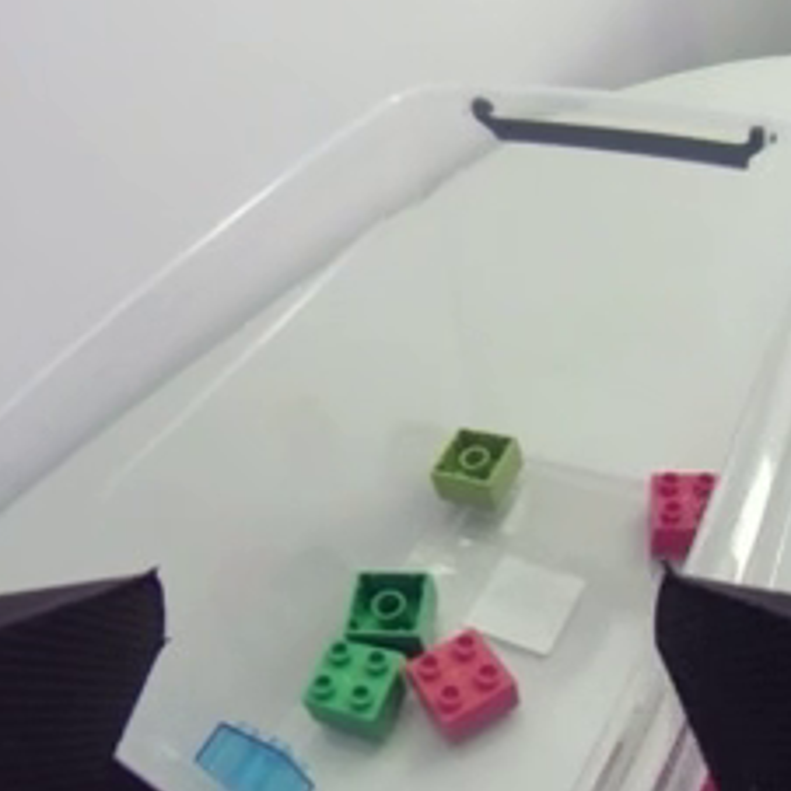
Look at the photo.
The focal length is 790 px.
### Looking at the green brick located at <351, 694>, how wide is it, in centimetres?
3.5 cm or so.

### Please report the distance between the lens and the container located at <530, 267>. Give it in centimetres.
31.1 cm from the camera.

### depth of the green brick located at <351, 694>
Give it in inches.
It's about 11.3 in away.

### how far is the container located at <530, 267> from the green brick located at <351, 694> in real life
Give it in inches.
Estimated: 7.1 in.

